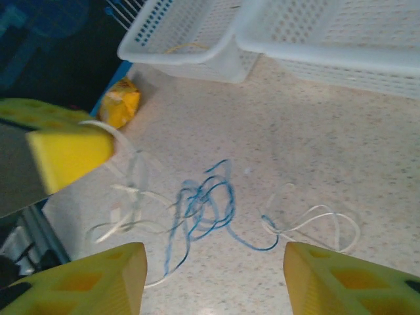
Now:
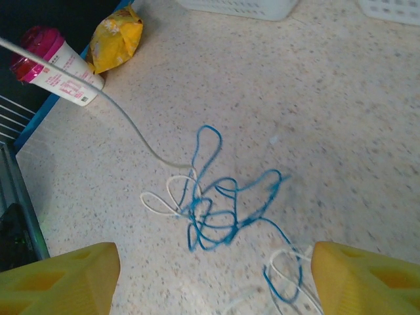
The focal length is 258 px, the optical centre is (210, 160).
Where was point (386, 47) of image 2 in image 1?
[312, 98]
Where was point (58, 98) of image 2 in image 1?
hidden
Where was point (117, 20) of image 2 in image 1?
[119, 92]
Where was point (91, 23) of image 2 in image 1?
[95, 91]
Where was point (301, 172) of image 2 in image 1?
[267, 191]
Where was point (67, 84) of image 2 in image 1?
hidden
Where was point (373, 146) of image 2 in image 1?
[310, 167]
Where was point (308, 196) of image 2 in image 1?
[273, 208]
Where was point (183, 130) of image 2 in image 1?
[181, 172]
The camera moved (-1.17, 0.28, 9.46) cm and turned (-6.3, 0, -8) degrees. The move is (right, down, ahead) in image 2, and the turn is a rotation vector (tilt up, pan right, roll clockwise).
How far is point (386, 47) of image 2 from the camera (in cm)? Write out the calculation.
Match in image 1: (312, 98)
Lens distortion: small
With the camera's turn undone = (312, 98) rotated by (6.3, 0, 8) degrees = (325, 83)
Parallax in x = 325 - 386 = -61 px
Pixels from centre = 325 - 210 = 115 px
Depth = (focal length * move right - pixels from centre * move ahead) / parallax = (258 * (-1.17) - 115 * 9.46) / (-61) = (-301.86 - 1087.9) / (-61) = -1389.76 / (-61) = 22.8 cm
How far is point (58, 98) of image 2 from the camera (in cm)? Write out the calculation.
Match in image 1: hidden, so can't triangulate
Estimated depth: about 54.3 cm
